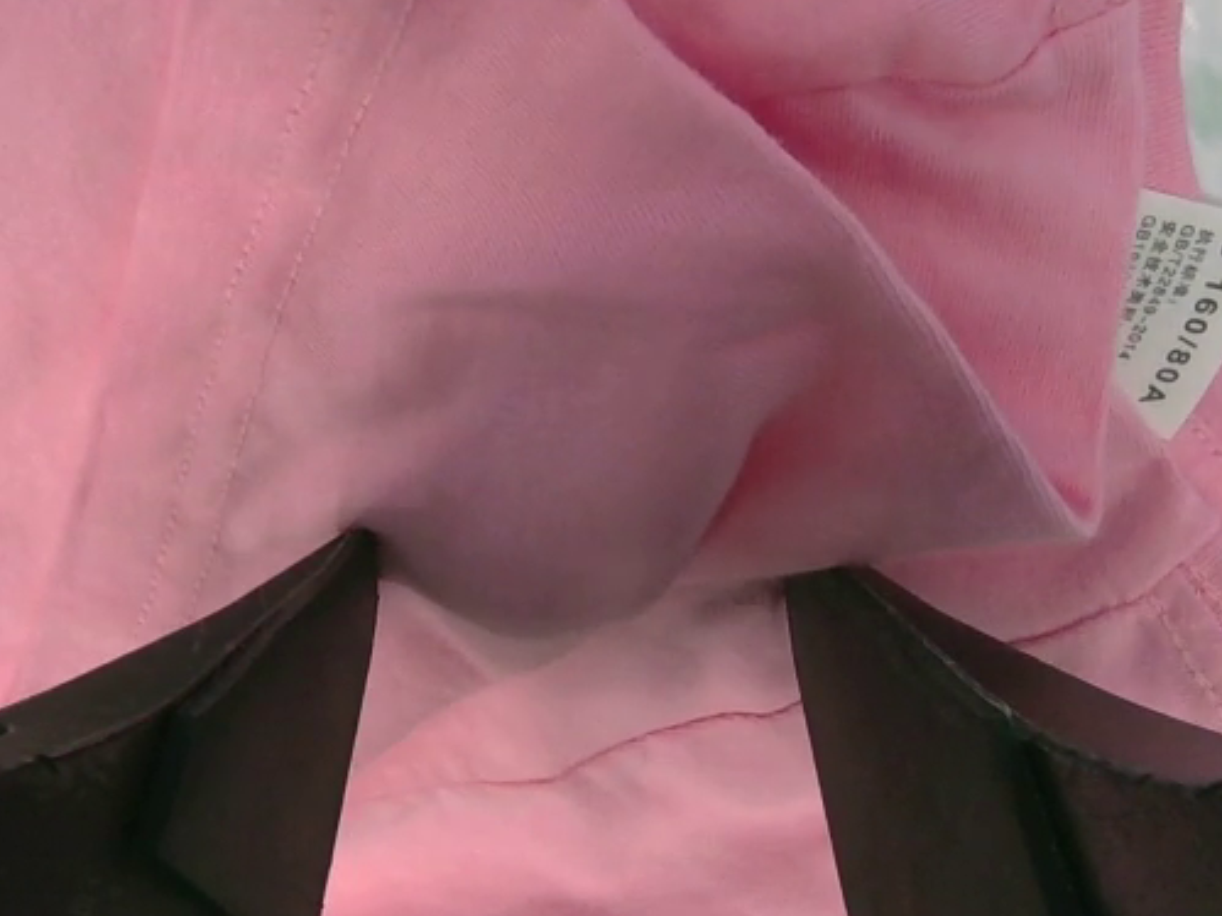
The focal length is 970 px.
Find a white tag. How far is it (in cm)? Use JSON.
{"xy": [1201, 255], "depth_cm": 11.8}
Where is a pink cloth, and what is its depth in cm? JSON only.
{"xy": [608, 221], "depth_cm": 11.6}
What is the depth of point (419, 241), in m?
0.121
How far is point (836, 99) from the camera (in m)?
0.112
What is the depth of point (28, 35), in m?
0.123
